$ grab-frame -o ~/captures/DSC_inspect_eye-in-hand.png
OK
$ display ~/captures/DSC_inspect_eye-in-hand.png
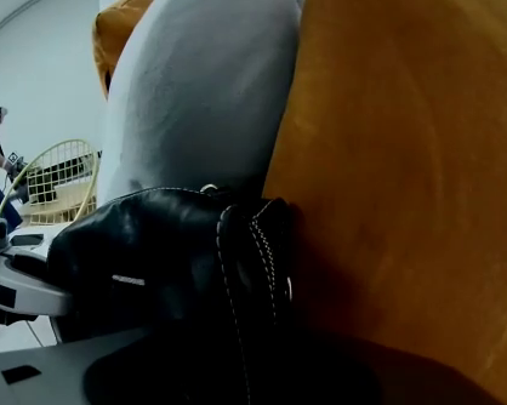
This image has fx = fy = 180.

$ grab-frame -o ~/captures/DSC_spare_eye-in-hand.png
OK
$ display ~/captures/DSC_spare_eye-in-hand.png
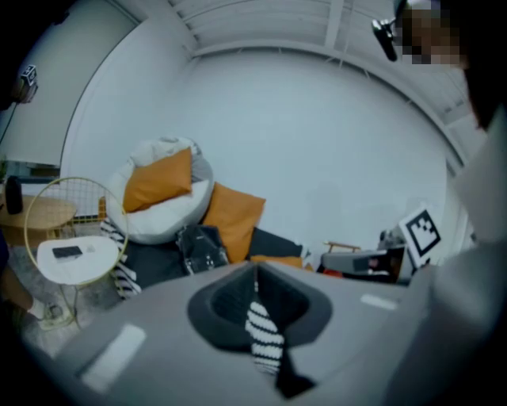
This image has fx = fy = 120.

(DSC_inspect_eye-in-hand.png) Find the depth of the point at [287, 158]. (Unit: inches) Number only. 5.9
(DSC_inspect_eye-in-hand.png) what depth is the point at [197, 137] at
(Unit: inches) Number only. 6.6
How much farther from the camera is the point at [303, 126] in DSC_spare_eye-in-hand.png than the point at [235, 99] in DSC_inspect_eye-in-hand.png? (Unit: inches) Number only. 25.8
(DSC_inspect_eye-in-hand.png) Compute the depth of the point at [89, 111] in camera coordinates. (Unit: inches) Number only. 47.9
